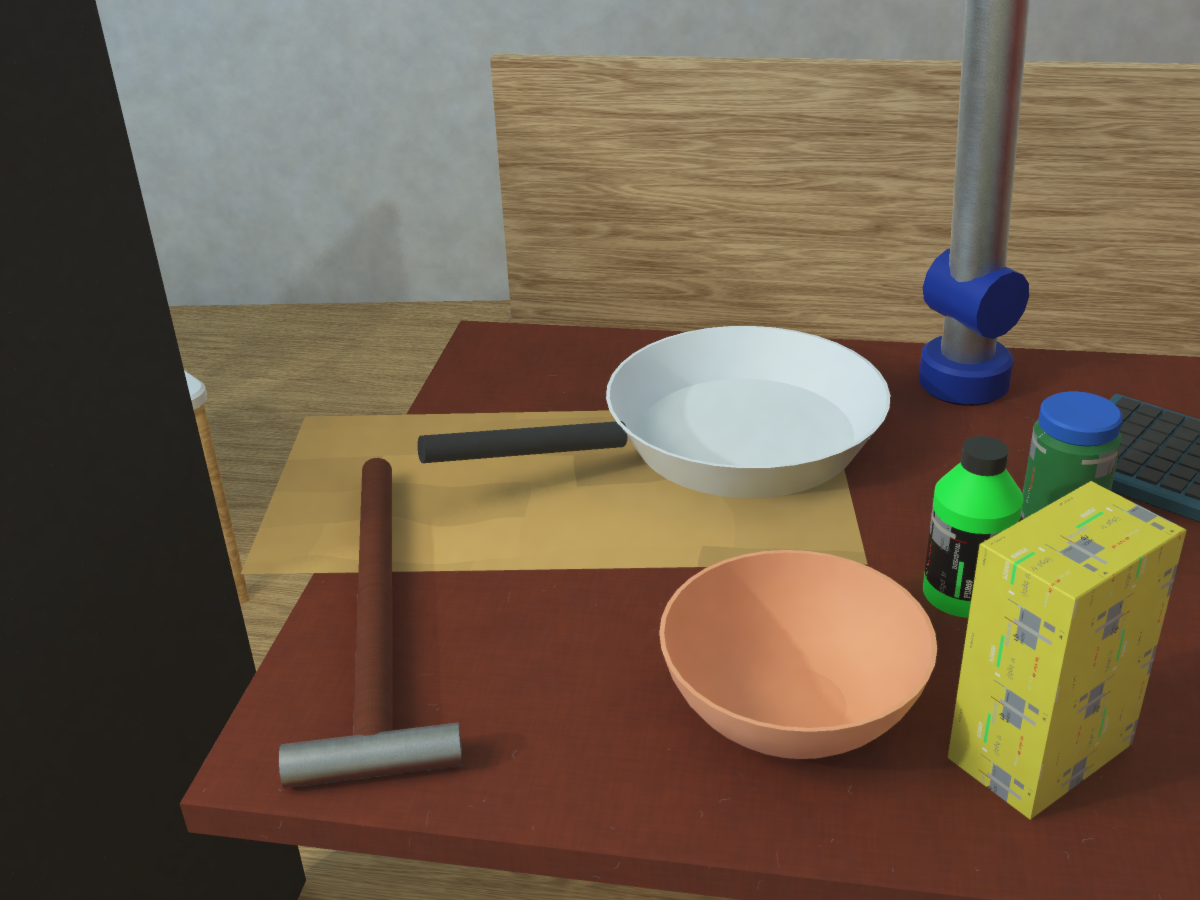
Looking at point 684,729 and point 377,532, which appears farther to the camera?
point 377,532

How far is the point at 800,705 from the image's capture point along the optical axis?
846 mm

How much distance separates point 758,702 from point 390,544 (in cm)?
31.2

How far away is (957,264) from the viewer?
1.112 metres

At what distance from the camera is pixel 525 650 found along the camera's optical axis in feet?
2.977

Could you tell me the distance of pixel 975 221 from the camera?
42.49 inches

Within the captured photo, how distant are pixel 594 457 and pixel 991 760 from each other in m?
0.450

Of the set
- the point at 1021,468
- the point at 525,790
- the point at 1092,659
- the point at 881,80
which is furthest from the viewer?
the point at 881,80

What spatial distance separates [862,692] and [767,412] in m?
0.362

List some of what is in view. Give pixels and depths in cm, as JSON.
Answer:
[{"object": "bottle", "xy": [968, 521], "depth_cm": 87.7}, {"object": "bowl", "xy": [797, 651], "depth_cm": 88.5}]

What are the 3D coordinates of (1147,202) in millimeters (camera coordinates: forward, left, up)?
(1385, -583, 264)

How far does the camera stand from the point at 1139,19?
10.063ft

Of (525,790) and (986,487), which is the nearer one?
(525,790)

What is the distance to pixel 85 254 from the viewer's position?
1246mm

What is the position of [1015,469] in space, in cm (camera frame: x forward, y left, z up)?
(107.3, -34.3, -1.6)

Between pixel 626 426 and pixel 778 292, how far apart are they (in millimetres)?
481

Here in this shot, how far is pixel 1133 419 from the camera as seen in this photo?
3.608 feet

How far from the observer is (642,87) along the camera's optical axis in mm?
1414
